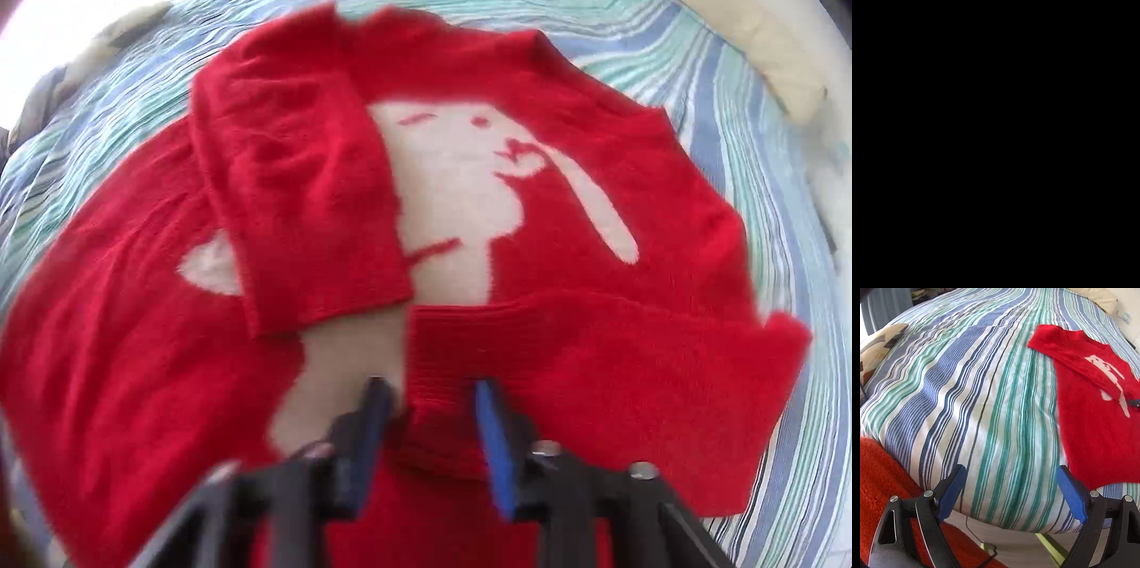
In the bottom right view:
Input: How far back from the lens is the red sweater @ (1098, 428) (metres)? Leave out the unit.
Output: 0.177
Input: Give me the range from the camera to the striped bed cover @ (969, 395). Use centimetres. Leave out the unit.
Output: 17.5
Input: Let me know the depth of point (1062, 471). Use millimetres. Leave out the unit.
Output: 97
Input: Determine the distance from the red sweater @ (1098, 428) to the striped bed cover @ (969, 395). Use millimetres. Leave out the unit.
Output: 210
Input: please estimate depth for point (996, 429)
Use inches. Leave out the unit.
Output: 6.0
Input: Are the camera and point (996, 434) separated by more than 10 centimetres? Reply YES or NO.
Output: YES.
